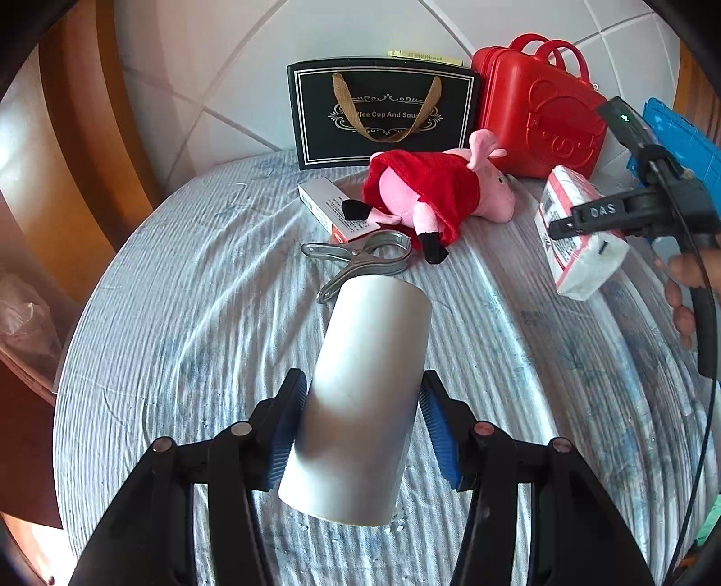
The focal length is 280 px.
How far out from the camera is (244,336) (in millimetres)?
222

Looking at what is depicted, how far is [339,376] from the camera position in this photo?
97 millimetres

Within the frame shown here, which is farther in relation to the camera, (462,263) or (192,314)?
(462,263)

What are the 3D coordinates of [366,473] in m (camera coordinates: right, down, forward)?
(0.002, 0.056, 0.080)

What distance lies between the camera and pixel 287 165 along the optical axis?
41.4 centimetres

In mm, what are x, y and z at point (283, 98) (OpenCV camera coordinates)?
(-139, -374, 387)

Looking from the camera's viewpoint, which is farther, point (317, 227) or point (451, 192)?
point (317, 227)

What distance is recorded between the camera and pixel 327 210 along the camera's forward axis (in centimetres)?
29.2

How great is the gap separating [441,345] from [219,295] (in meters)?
0.214

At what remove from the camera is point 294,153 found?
1.455 feet

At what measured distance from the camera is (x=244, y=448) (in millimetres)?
68

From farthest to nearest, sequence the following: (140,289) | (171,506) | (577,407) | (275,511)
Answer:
1. (140,289)
2. (577,407)
3. (275,511)
4. (171,506)

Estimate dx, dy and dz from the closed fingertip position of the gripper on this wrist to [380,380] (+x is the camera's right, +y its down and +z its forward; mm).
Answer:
(7, -8, -35)

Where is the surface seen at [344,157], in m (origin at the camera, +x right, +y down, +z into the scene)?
(-0.025, -0.228, 0.386)

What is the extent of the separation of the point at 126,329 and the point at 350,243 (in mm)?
266

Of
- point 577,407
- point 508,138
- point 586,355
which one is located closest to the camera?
point 577,407

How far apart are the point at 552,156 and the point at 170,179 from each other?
0.756 m

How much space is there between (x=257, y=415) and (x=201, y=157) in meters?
0.571

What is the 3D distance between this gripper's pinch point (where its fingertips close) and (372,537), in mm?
117

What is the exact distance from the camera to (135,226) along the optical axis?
1.329ft

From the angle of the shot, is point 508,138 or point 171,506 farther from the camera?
point 508,138

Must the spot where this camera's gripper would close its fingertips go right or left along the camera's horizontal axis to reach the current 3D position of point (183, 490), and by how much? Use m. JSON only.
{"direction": "left", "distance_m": 0.051}

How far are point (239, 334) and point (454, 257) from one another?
22.4cm

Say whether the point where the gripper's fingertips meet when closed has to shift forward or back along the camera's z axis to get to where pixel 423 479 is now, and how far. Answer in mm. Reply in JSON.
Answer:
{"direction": "forward", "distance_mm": 26}

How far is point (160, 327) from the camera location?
0.228 meters

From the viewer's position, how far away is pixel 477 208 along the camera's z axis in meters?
0.296

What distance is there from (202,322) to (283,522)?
18.5 centimetres
